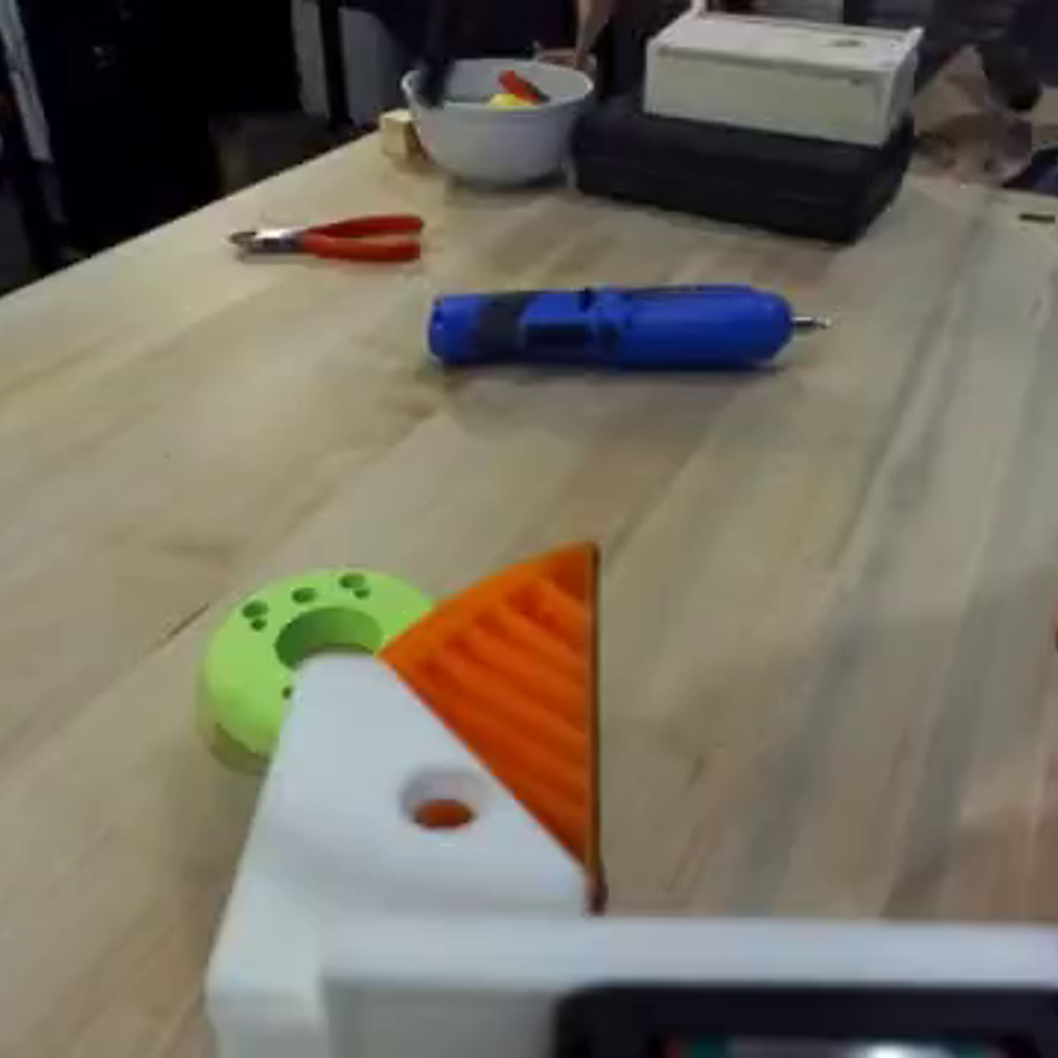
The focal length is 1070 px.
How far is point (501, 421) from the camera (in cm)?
56.5
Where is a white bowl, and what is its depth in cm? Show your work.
Position in the image: (498, 145)
Edges: (415, 121), (574, 121)
Apparent size = 574 - 415 = 159 px
Physical size ≈ 12.1 cm
Depth = focal length * physical size / apparent size = 1070 * 12.1 / 159 = 81.4 cm
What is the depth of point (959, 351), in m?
0.649
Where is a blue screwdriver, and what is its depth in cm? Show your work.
Position in the image: (633, 327)
Edges: (430, 327), (821, 327)
Apparent size = 821 - 430 = 391 px
Physical size ≈ 23.4 cm
Depth = focal length * physical size / apparent size = 1070 * 23.4 / 391 = 64.0 cm
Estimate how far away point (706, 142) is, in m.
0.793
